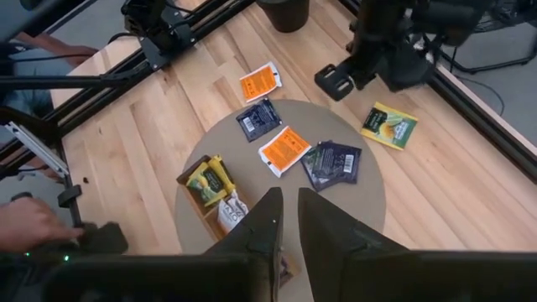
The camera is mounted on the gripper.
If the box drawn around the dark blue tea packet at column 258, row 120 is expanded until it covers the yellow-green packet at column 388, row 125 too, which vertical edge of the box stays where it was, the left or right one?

Left

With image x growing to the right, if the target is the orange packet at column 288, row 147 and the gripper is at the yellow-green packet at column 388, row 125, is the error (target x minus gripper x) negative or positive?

Negative

